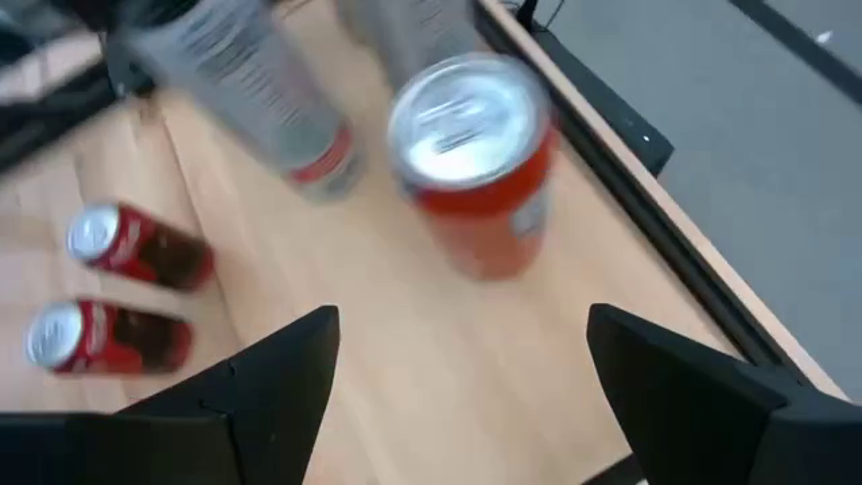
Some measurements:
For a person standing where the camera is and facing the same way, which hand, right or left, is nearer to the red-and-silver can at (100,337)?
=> left
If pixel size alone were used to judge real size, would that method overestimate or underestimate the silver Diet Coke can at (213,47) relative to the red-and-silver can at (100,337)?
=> overestimate
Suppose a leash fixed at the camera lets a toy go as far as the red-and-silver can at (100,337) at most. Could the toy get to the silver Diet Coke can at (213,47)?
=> yes
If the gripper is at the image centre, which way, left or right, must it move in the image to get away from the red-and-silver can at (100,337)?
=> right
